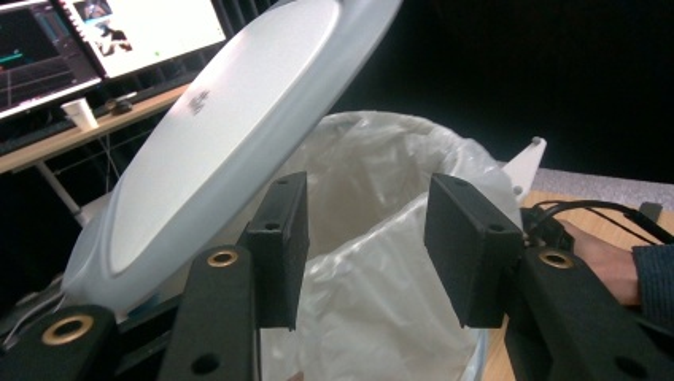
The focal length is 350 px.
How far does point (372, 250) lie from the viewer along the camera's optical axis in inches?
5.77

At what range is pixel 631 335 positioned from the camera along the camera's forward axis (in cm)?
5.1

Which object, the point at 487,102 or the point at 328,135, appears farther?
the point at 487,102

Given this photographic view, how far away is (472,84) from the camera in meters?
1.31

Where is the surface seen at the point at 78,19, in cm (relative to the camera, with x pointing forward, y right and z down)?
(136.8, -103.2, -68.5)

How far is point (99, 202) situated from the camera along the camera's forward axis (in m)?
1.54

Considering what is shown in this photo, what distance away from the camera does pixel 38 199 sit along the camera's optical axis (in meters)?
1.54

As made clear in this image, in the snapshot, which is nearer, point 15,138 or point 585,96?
point 585,96

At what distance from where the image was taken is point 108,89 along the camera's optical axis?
1.55m

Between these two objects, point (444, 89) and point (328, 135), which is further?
point (444, 89)

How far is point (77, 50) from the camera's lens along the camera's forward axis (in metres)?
1.39

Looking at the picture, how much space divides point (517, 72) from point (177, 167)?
1312 mm

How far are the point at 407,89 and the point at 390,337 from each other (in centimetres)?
146.4

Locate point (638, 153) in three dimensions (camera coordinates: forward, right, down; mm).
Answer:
(1089, 959, -120)

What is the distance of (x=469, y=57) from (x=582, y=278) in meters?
1.37

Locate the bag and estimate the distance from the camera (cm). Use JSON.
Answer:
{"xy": [374, 238], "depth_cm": 14.7}

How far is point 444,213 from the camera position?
0.10 meters

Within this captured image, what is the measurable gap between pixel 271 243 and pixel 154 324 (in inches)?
1.04
